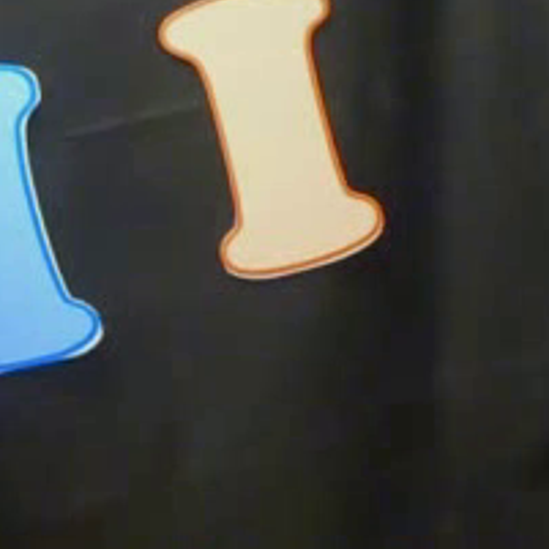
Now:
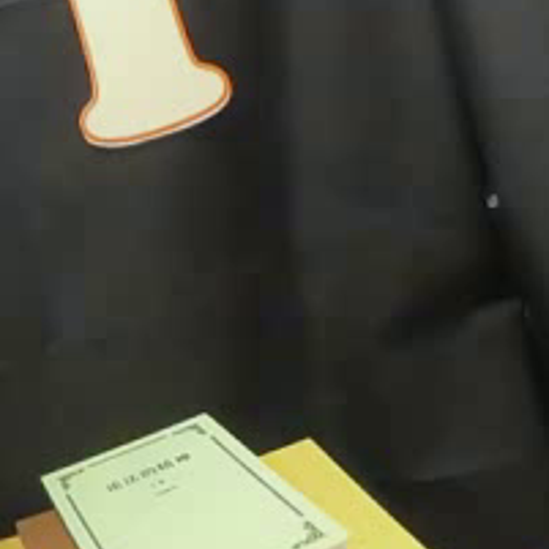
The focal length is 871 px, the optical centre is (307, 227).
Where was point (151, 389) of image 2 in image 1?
[277, 522]
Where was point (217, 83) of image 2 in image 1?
[368, 214]
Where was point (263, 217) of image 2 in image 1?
[407, 350]
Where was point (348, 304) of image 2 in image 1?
[487, 442]
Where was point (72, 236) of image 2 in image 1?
[205, 367]
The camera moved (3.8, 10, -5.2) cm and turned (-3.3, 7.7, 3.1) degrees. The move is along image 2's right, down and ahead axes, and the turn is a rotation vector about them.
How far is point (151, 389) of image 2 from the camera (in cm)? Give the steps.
Match in image 1: (277, 522)
Lens distortion: too large to triangulate
Estimated depth ≈ 90.6 cm
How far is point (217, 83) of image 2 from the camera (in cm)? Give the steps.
Match in image 1: (368, 214)
Lens distortion: too large to triangulate
Estimated depth ≈ 90.9 cm
